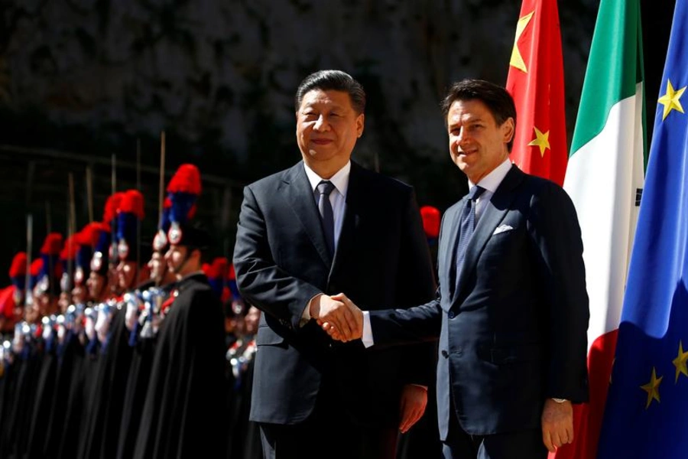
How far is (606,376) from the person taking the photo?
7914 millimetres

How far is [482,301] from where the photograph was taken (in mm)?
6832

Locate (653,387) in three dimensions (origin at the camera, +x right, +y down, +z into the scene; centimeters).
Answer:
(95, 48, 750)

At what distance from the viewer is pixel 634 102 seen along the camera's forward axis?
877 centimetres

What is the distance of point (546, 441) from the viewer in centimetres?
659

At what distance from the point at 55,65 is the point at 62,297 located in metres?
9.51

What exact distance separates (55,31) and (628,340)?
22.4 metres

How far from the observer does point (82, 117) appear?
2930cm

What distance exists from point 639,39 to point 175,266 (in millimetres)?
6078

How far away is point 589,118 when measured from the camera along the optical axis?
349 inches

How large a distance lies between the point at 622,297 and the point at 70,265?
487 inches

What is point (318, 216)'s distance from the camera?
752 centimetres

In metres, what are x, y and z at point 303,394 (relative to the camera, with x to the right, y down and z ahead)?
(-0.12, 0.48, 7.19)

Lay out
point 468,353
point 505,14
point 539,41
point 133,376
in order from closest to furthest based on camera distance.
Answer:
1. point 468,353
2. point 539,41
3. point 133,376
4. point 505,14

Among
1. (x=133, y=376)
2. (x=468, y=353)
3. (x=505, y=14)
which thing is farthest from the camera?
(x=505, y=14)

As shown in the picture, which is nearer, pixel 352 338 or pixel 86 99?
pixel 352 338

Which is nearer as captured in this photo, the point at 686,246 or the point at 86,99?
the point at 686,246

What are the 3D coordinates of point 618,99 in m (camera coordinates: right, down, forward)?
(0.98, -0.47, 8.73)

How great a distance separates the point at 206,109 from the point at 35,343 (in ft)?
29.0

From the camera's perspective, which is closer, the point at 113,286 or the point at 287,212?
the point at 287,212

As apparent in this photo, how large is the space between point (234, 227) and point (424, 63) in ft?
10.0

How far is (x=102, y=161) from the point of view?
29078 mm

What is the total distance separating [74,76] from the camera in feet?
97.0
